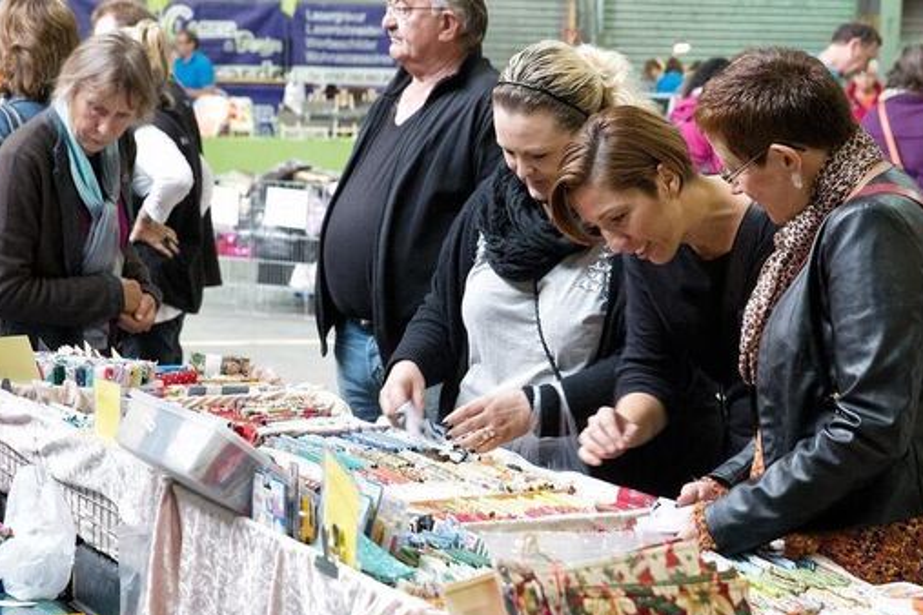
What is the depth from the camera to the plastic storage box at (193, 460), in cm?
290.0
